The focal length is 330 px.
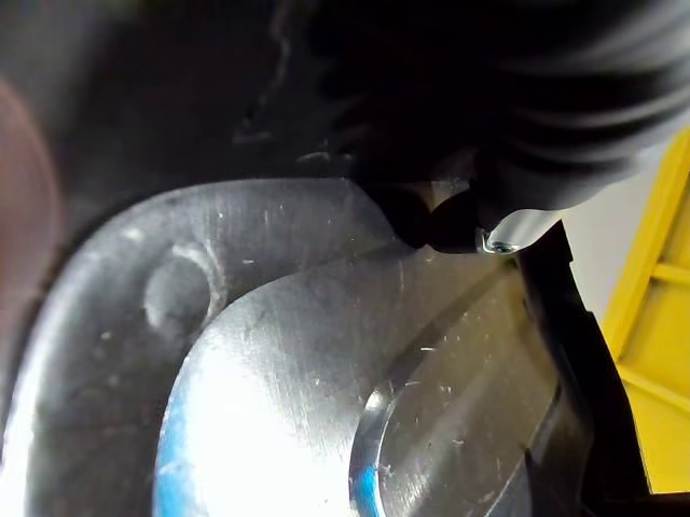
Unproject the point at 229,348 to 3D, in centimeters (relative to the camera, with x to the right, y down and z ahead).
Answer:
(-2.8, 1.8, 7.4)

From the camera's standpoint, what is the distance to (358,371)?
0.092 meters

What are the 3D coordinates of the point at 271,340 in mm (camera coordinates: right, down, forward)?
(-20, 17, 79)

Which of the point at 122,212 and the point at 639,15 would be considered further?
the point at 122,212

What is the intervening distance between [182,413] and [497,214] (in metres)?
0.083

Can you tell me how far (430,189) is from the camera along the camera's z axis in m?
0.114

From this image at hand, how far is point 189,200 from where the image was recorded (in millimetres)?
74

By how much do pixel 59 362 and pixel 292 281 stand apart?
47mm

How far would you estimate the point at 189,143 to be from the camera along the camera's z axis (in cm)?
6.6

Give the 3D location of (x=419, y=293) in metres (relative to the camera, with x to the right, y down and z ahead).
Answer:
(0.022, 0.008, 0.108)

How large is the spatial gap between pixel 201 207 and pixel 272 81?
0.105 ft

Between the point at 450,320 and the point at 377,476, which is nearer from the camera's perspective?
the point at 377,476

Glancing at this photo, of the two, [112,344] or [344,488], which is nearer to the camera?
[112,344]

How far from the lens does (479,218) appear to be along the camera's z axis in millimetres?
87

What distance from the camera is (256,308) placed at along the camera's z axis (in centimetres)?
7.9

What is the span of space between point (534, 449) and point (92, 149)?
16.7 cm

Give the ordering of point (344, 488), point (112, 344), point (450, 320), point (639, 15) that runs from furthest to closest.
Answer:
point (450, 320) > point (344, 488) > point (112, 344) > point (639, 15)

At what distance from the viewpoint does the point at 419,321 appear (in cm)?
10.7

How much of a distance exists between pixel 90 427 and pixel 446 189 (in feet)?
0.360

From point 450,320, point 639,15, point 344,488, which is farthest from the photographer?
point 450,320

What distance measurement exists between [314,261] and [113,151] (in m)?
0.050

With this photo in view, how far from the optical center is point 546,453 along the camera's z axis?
0.126m

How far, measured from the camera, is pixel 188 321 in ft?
0.234
